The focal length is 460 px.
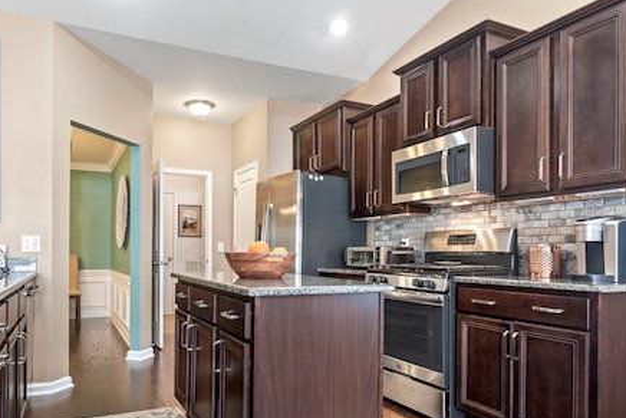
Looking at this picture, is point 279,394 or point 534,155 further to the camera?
point 534,155

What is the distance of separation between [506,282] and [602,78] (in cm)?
117

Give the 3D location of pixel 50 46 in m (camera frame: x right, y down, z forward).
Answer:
(-1.99, -1.23, 3.38)

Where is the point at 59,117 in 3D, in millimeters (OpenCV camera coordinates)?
(-1971, -713, 3429)

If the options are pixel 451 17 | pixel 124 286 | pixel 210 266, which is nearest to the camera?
pixel 451 17

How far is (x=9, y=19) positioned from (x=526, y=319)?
13.0 ft

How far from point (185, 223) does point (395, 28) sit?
16.3 feet

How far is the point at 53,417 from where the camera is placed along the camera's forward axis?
2.71 metres

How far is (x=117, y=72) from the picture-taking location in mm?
4165

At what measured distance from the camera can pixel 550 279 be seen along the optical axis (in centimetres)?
269

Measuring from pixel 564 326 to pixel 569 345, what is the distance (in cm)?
9

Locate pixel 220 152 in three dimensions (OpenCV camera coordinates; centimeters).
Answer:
(-132, -78, 641)

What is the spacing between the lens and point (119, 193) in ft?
18.3

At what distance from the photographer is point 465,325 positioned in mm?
2857

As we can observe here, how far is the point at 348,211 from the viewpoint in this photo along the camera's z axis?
469cm

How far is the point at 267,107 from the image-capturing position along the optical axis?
5.46 meters

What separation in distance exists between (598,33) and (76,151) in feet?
19.5

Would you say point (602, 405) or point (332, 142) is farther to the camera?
point (332, 142)

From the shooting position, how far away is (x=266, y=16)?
12.7 ft

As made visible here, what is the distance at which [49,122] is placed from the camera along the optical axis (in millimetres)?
3336

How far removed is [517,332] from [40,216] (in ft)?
10.8

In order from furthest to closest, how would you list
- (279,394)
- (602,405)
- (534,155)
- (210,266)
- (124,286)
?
1. (210,266)
2. (124,286)
3. (534,155)
4. (602,405)
5. (279,394)

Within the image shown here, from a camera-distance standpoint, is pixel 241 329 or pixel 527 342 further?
pixel 527 342
